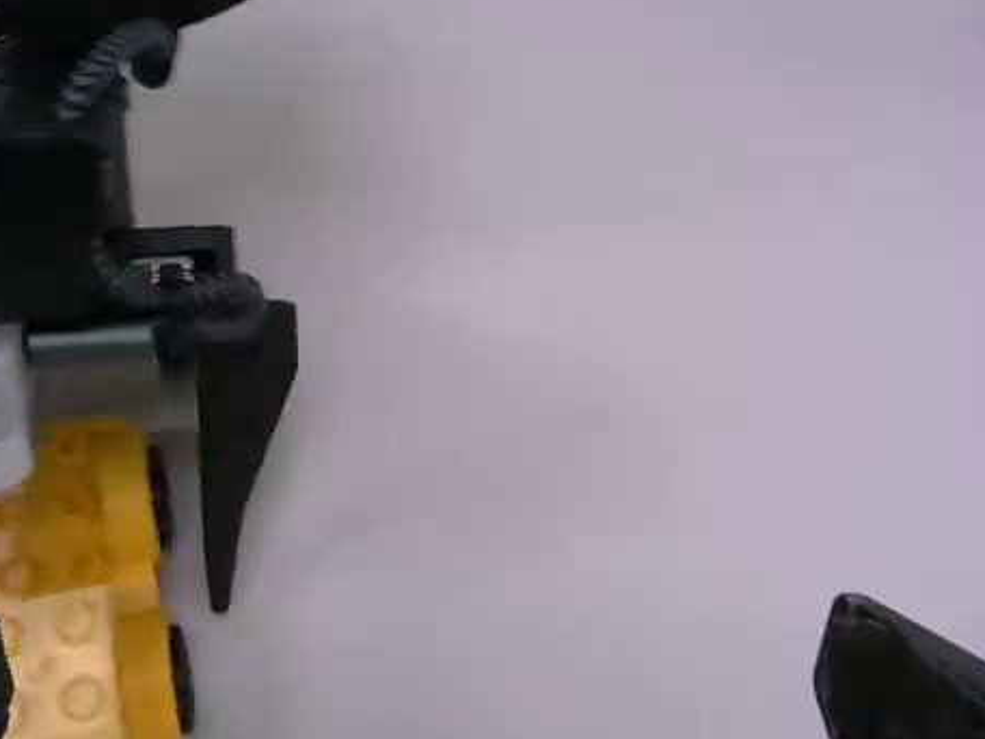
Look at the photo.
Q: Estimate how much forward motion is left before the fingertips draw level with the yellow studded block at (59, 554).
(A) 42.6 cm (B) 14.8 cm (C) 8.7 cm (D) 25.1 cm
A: (C)
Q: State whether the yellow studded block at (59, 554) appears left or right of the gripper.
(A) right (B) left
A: (B)
